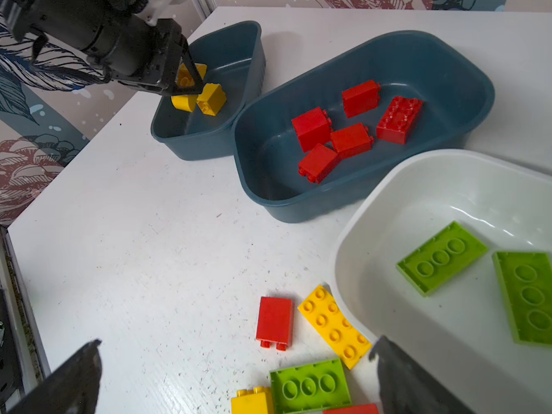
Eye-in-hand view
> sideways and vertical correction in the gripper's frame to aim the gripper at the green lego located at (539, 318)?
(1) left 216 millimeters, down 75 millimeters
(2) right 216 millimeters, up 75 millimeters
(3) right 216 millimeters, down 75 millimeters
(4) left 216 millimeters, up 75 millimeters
(3) right 216 millimeters, down 75 millimeters
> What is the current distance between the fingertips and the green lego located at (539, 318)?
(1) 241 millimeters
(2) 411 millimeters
(1) 241 millimeters
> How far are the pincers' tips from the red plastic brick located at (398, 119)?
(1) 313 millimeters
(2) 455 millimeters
(1) 313 millimeters
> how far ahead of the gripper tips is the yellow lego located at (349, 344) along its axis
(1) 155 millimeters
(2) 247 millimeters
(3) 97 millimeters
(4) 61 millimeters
(3) 97 millimeters
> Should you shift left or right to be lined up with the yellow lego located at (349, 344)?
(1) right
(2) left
(1) right
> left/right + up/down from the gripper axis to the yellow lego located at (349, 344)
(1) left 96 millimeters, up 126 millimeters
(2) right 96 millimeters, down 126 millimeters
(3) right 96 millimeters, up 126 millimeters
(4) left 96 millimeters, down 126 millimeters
(2) right 96 millimeters, down 126 millimeters
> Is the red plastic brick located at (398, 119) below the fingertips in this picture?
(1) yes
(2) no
(2) no
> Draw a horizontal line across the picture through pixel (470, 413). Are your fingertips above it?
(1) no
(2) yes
(2) yes
